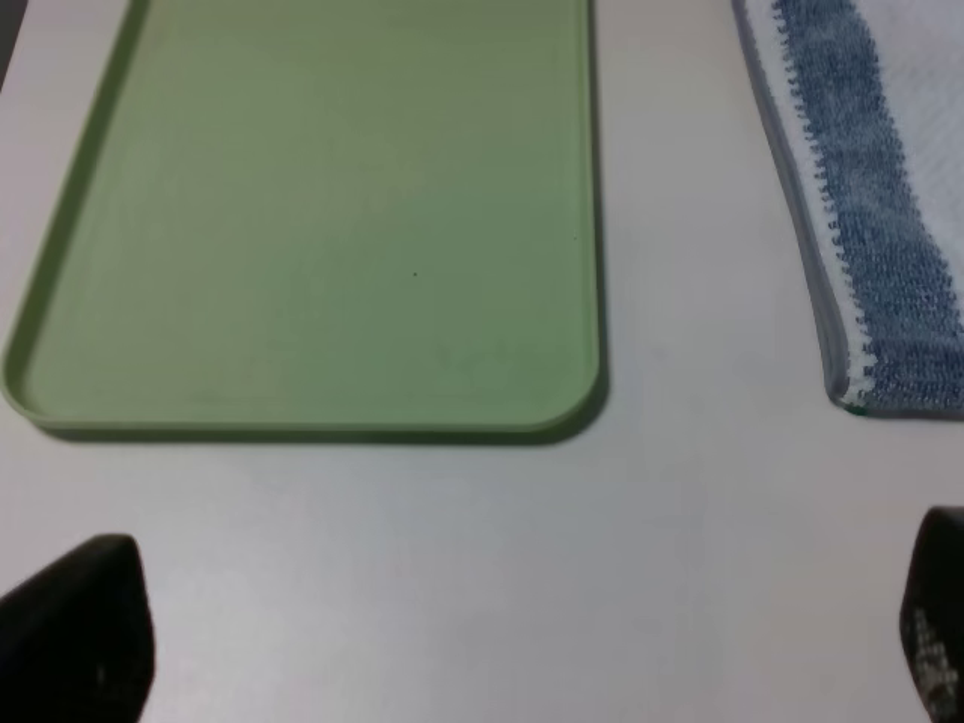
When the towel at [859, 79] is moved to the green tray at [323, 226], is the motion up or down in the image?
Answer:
down
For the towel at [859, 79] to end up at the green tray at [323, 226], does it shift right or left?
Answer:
left
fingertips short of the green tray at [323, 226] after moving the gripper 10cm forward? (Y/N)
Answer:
Y
